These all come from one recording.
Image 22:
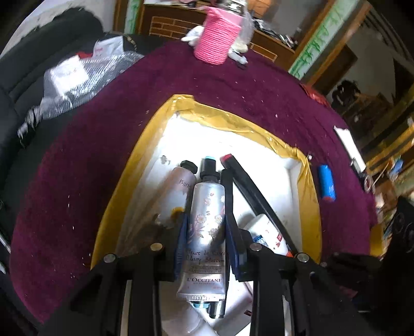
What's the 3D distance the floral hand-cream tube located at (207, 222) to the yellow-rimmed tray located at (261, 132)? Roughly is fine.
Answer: 12 cm
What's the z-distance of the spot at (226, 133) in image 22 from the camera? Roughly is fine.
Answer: 18 cm
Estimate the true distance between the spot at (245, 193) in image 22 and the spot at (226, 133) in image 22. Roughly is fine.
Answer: 7 cm
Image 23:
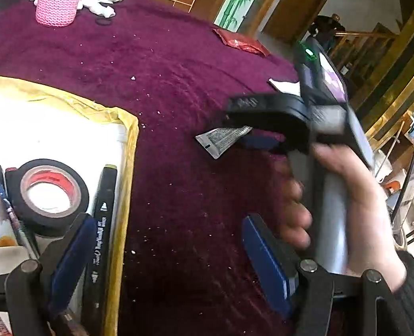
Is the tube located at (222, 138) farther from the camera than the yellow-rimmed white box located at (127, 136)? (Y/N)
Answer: Y
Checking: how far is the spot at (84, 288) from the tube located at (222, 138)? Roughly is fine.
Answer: 24 cm
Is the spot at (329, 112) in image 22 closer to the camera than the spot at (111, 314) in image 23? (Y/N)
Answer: N
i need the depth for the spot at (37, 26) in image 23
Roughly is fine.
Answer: 28 cm
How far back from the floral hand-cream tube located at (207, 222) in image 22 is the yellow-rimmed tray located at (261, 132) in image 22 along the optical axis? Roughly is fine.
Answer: 6 cm
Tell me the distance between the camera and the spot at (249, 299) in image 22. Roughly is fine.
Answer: 11 cm
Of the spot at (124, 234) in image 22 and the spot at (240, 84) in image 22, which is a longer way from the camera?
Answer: The spot at (240, 84) in image 22
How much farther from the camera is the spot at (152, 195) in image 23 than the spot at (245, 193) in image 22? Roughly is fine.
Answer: 6 cm
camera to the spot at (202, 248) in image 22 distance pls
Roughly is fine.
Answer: 10 cm
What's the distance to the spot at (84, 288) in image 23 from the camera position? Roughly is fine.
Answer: 12 cm
